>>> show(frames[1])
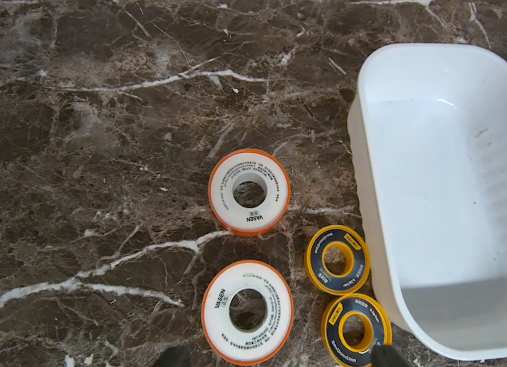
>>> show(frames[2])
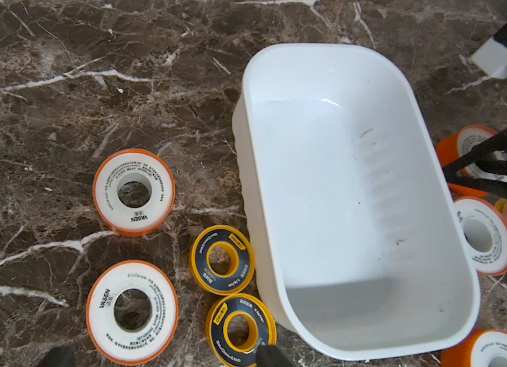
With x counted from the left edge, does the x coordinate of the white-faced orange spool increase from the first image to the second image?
no
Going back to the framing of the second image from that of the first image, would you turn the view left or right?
right
